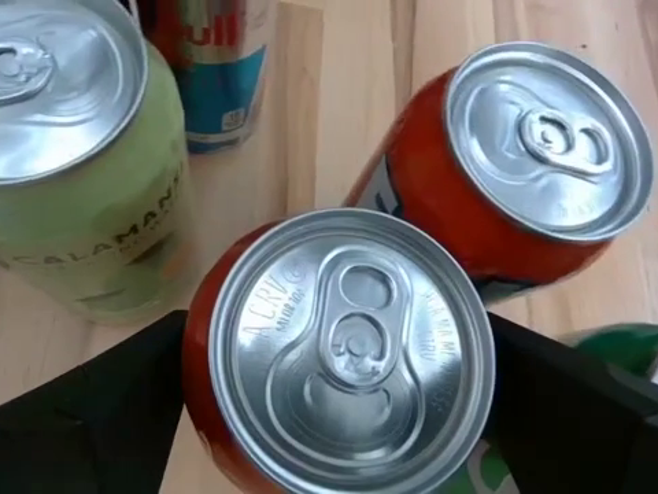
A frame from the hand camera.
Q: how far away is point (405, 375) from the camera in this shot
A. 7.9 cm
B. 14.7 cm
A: A. 7.9 cm
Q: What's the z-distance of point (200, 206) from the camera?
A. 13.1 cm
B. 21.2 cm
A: B. 21.2 cm
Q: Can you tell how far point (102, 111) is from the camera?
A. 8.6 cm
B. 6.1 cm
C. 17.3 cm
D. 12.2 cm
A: A. 8.6 cm
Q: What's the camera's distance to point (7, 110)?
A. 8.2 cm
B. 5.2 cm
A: A. 8.2 cm
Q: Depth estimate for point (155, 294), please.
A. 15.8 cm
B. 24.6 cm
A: A. 15.8 cm
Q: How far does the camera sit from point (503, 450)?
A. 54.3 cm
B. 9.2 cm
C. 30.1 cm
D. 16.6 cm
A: B. 9.2 cm
